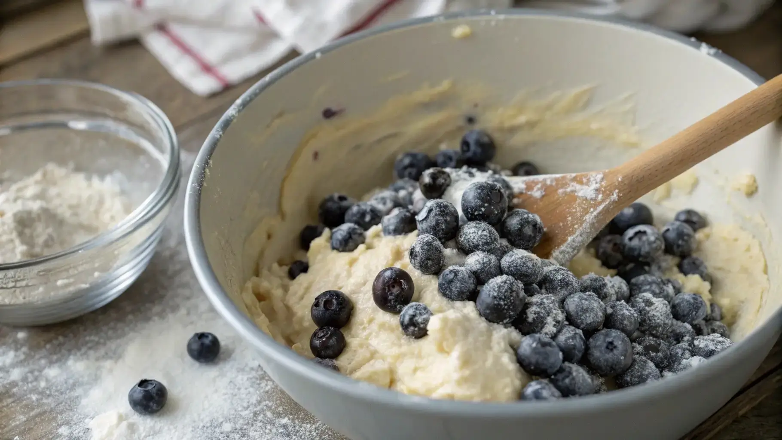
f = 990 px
What is the longest measurement of the bowl rim at (399, 398)?
Roughly 18.0 cm
How wide is the dark blueberry at (540, 316) where the fingers would close on it?
Roughly 1.4 cm
Any idea how wide the blueberry at (500, 299) is?
Roughly 1.7 cm
